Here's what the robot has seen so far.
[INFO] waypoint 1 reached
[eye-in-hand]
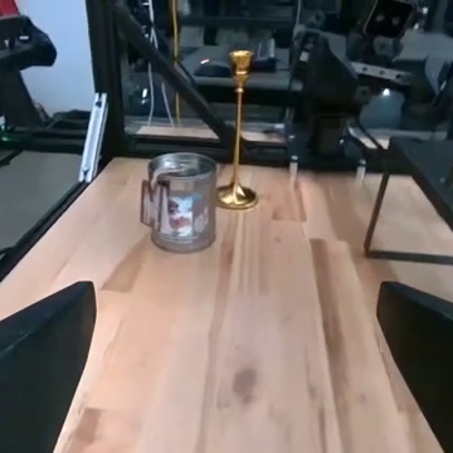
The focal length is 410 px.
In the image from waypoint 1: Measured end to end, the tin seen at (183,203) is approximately 11.3 centimetres.
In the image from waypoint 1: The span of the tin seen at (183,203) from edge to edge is 7.9 centimetres.
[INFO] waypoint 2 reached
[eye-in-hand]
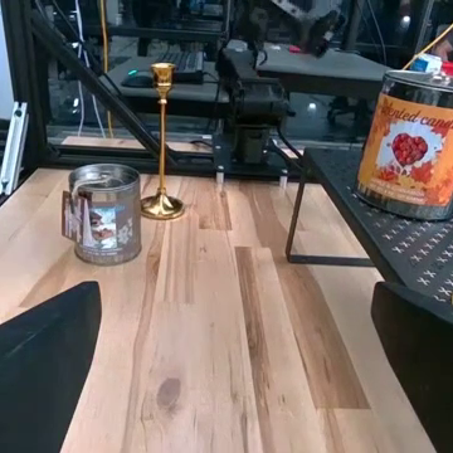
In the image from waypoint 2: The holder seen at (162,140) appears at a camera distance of 53.7 centimetres.
